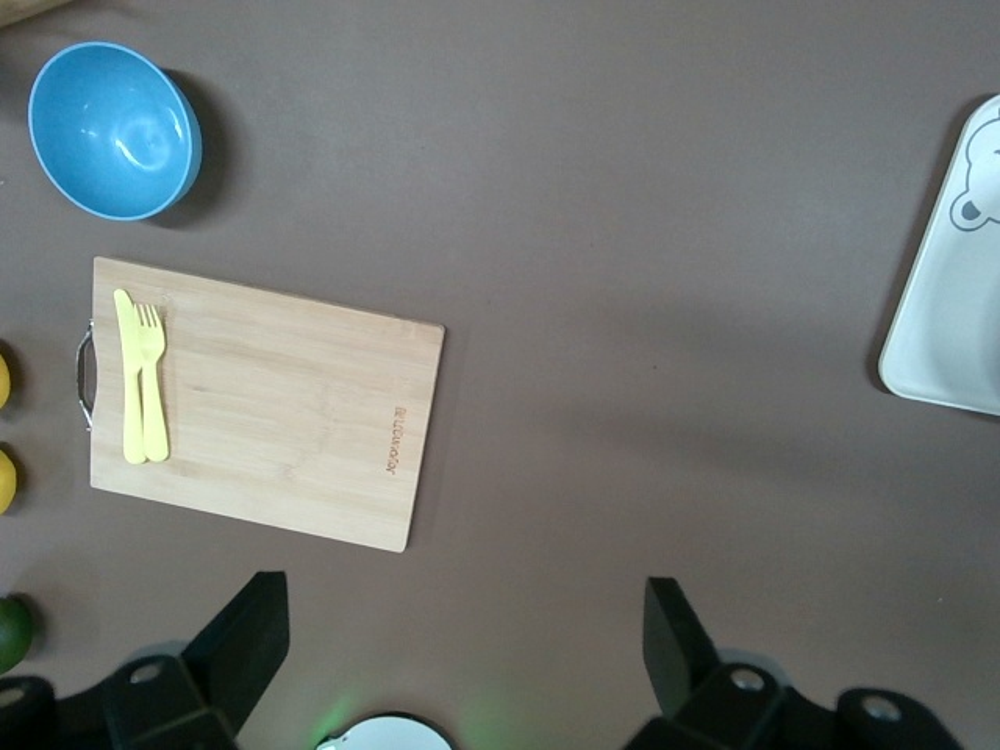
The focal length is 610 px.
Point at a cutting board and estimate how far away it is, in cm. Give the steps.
Position in the image: (297, 399)
Edge pixels: (97, 373), (424, 440)
Size in the image = sqrt((424 - 97)^2 + (440 - 373)^2) = 334 px
True size ≈ 32.3 cm
Distance = focal length * true size / size in the image = 610 * 32.3 / 334 = 59.0 cm
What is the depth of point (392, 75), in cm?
51.4
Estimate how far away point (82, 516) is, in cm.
63.5
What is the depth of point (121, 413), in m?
0.59
